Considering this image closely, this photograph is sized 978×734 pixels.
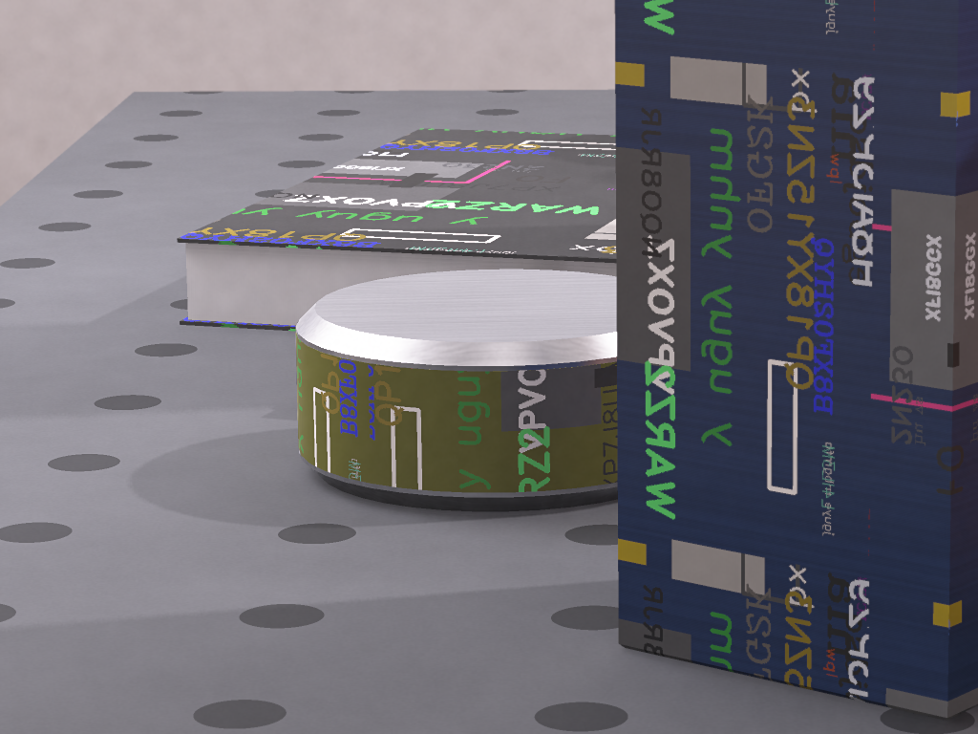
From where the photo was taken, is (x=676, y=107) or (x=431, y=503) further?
(x=431, y=503)

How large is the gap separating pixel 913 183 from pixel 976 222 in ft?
0.039

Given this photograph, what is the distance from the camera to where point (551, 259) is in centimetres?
85.6

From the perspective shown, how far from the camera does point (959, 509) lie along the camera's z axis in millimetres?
566

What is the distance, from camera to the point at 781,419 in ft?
1.912

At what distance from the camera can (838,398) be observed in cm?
57.5

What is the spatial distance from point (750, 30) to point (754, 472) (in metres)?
0.075

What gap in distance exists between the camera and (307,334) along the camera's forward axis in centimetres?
72.4

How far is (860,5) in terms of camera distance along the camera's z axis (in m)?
0.558

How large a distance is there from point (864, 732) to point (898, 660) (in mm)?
15

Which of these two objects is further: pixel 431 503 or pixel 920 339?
pixel 431 503

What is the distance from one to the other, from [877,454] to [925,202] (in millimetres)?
44

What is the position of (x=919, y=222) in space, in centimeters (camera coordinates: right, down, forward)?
(6.9, -2.3, 55.8)

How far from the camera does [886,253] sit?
0.563m

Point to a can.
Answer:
(463,390)

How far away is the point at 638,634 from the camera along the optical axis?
24.06 inches

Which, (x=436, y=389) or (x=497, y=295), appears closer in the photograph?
(x=436, y=389)

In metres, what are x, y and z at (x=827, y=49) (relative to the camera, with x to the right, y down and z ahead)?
(0.055, -0.051, 0.564)
